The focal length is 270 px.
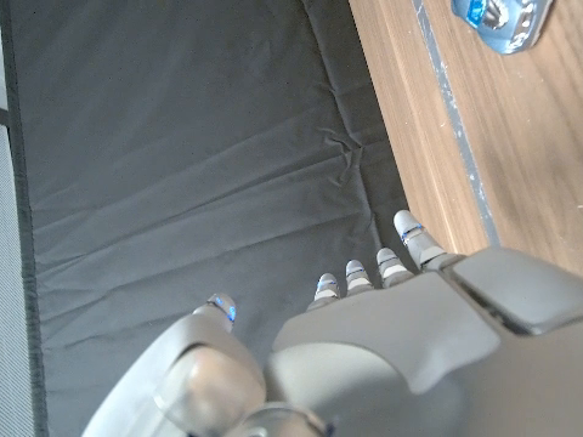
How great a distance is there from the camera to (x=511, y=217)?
0.599 feet

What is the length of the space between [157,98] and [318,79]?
13.83 inches

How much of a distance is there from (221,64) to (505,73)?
0.553 m

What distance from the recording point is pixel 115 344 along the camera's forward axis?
543 millimetres

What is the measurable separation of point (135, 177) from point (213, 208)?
0.629 ft

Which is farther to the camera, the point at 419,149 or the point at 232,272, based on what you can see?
the point at 232,272

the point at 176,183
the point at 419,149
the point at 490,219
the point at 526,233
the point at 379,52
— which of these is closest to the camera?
the point at 526,233

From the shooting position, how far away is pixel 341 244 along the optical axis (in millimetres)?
464

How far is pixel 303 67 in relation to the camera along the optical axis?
0.538 m

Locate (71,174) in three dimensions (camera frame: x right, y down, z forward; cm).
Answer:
(-48.1, -8.8, 64.7)

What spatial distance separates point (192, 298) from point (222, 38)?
1.622ft

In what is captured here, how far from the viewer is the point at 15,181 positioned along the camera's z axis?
0.689 m

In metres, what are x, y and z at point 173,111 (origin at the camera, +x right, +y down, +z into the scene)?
(-0.245, -0.207, 0.600)

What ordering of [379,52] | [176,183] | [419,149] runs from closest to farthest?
[419,149]
[379,52]
[176,183]

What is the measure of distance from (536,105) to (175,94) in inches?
24.76

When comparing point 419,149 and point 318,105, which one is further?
point 318,105

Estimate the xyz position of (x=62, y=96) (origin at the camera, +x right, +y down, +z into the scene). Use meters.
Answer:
(-0.530, -0.261, 0.693)

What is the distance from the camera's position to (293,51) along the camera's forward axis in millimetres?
549

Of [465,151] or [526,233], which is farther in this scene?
[465,151]

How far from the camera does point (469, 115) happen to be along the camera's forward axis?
207 millimetres

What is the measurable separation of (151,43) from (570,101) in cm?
75.6

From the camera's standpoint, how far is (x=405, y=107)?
1.173 feet

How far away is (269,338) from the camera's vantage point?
0.468 m
